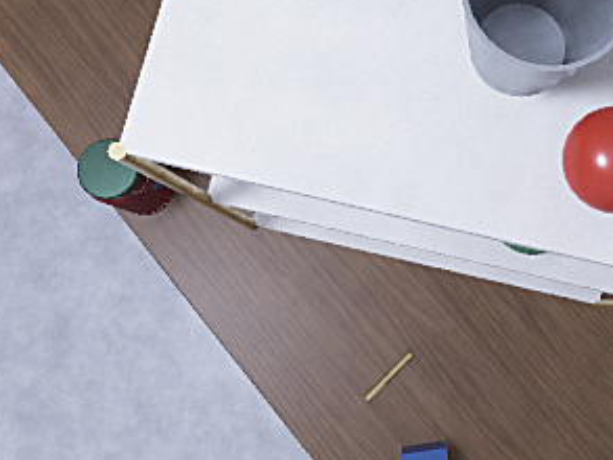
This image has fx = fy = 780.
Prompt: Let me know the depth of the surface at (549, 310). I need it in m.
Response: 0.923

Prompt: Tell me: the surface at (379, 55) or the jar near (120, 182), which is nearer the camera?
Response: surface at (379, 55)

Prompt: Is the surface at (24, 193) more in the foreground than the surface at (593, 40)?
Response: Nope

Prompt: Is it the surface at (258, 19) or the surface at (291, 224) that's farther from the camera?
Response: surface at (291, 224)

Prompt: The surface at (478, 5) closer than 0.6 m to the lens?
Response: Yep

